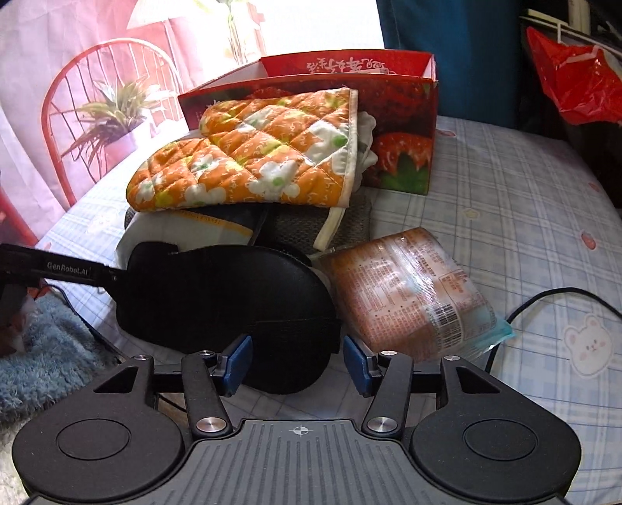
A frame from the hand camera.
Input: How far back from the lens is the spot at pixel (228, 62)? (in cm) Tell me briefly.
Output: Looks like 75.7 centimetres.
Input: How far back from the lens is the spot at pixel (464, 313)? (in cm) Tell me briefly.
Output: Looks like 14.7 centimetres.
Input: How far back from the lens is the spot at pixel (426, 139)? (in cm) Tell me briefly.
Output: Looks like 23.6 centimetres.
